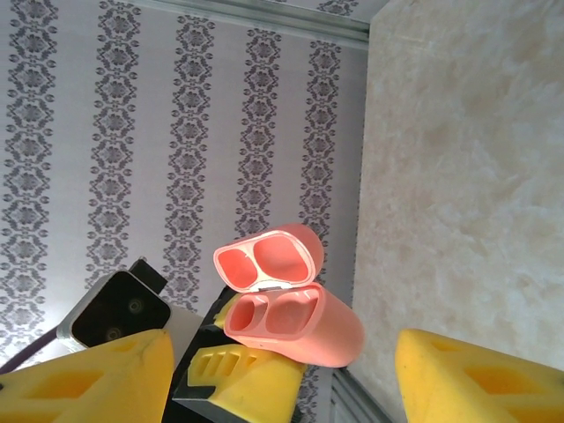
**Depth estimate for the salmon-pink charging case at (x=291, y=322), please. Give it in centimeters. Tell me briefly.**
Roughly 12.2 centimetres.

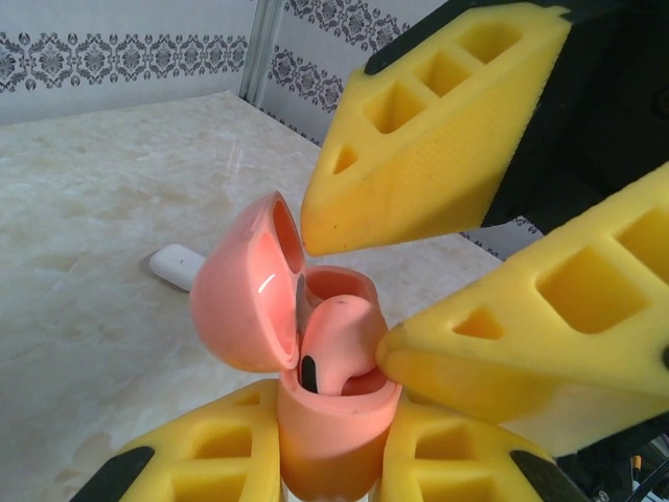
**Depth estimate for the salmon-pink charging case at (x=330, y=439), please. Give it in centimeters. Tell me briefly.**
Roughly 6.4 centimetres.

